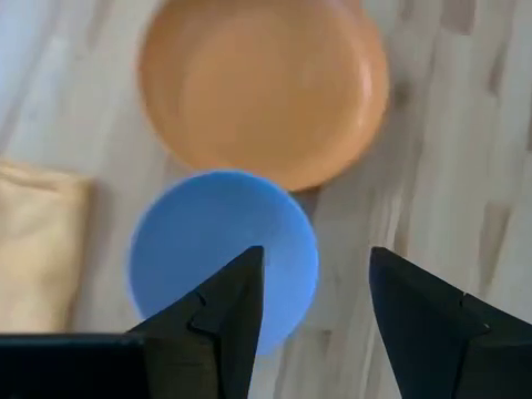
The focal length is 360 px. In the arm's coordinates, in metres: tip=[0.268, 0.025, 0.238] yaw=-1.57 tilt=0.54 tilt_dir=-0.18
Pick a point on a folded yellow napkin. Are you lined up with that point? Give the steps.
Folded yellow napkin: pixel (0, 244)
Where the gripper would land: (277, 267)
Offset right in the image ≈ -0.246 m
Offset up in the image ≈ 0.020 m
Image right, in the arm's axes = (cos(yaw), sin(yaw)) = (cos(-1.57), sin(-1.57)) = (0.001, -1.000)
Image up, in the arm's axes = (-sin(yaw), cos(yaw)) = (1.000, 0.001)
Move = offset right * image right + offset up * image up = -0.246 * (0.001, -1.000) + 0.020 * (1.000, 0.001) = (0.020, 0.246) m
New position = tip + move = (0.268, 0.025) + (0.020, 0.246) = (0.288, 0.271) m
Length of the move = sqrt(0.020^2 + 0.246^2) = 0.247 m
Lined up (within 0.02 m)? 0.247 >= 0.02, so no
